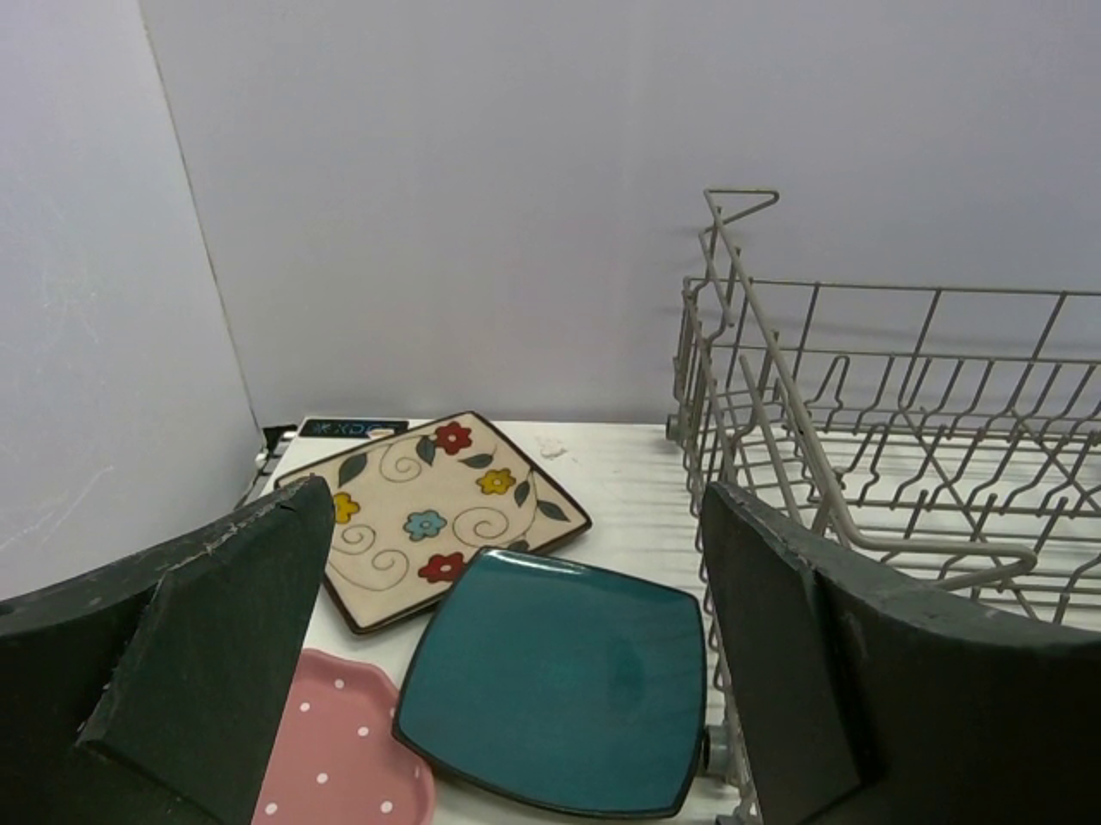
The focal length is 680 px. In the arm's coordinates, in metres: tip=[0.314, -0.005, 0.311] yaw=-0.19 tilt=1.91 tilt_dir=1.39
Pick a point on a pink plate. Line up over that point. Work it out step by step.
Pink plate: at (338, 769)
Spot straight below the gripper: below the picture
Offset right in the picture ≈ -0.109 m
Offset up in the picture ≈ 0.107 m
Picture right, in the arm's axes = (cos(yaw), sin(yaw)) = (cos(-0.19), sin(-0.19)) = (0.982, -0.189)
Picture up, in the arm's axes = (-sin(yaw), cos(yaw)) = (0.189, 0.982)
Move = offset right × picture right + offset up × picture up = -0.109 × (0.982, -0.189) + 0.107 × (0.189, 0.982) = (-0.087, 0.126) m
New position = tip + move = (0.314, -0.005) + (-0.087, 0.126) = (0.227, 0.121) m
Length of the move = √((-0.087)² + 0.126²) = 0.153 m
Lined up before the move (within 0.02 m)? 0.153 ≥ 0.02, so no
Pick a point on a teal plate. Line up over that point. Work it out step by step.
Teal plate: at (556, 683)
Spot straight below the gripper: below the picture
Offset right in the picture ≈ 0.019 m
Offset up in the picture ≈ 0.161 m
Picture right, in the arm's axes = (cos(yaw), sin(yaw)) = (cos(-0.19), sin(-0.19)) = (0.982, -0.189)
Picture up, in the arm's axes = (-sin(yaw), cos(yaw)) = (0.189, 0.982)
Move = offset right × picture right + offset up × picture up = 0.019 × (0.982, -0.189) + 0.161 × (0.189, 0.982) = (0.049, 0.155) m
New position = tip + move = (0.314, -0.005) + (0.049, 0.155) = (0.363, 0.150) m
Length of the move = √(0.049² + 0.155²) = 0.163 m
Lined up before the move (within 0.02 m)? 0.163 ≥ 0.02, so no
